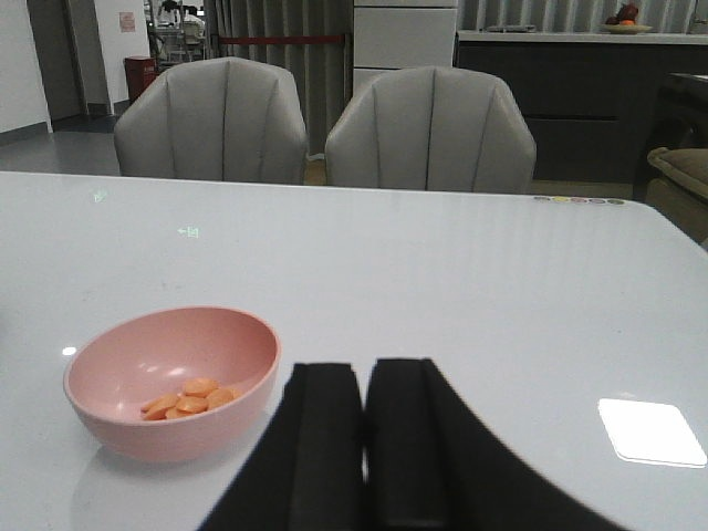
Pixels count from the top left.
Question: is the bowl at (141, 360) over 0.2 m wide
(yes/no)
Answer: No.

